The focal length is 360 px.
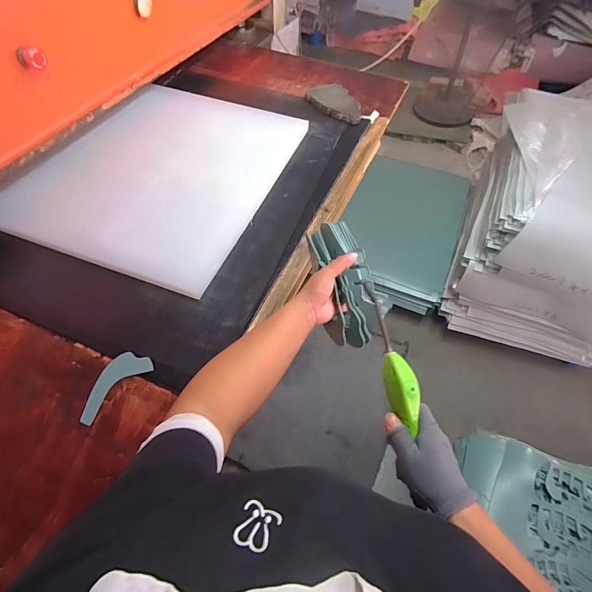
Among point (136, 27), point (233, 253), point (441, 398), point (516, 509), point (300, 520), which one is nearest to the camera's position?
point (300, 520)

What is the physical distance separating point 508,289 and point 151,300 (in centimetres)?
121.7

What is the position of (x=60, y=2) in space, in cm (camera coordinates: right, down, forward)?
(-46.3, -57.7, 71.4)

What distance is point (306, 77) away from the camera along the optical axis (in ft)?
3.884

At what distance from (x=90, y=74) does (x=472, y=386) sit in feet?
5.390

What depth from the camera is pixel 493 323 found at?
1454 mm

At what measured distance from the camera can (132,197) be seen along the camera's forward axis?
738mm

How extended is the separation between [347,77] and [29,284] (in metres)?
1.087

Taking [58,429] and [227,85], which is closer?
[58,429]

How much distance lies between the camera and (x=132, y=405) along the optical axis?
0.556m

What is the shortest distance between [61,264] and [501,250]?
122.6cm

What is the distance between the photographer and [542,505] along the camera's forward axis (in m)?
1.037

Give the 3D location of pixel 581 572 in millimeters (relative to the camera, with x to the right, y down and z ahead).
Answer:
(739, 715, 941)

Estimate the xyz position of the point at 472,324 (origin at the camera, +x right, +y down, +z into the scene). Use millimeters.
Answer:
(732, 118, 1508)

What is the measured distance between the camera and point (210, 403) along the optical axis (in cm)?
40.3

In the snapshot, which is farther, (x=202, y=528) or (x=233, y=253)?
(x=233, y=253)

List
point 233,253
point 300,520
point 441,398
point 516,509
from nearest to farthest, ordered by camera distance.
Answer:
point 300,520, point 233,253, point 516,509, point 441,398

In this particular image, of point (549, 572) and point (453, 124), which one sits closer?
point (549, 572)

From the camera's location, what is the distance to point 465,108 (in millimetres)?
2396

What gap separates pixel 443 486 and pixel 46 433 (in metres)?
0.530

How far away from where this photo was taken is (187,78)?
3.757ft

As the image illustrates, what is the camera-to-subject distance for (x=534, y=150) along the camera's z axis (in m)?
1.301

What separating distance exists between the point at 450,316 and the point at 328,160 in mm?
949
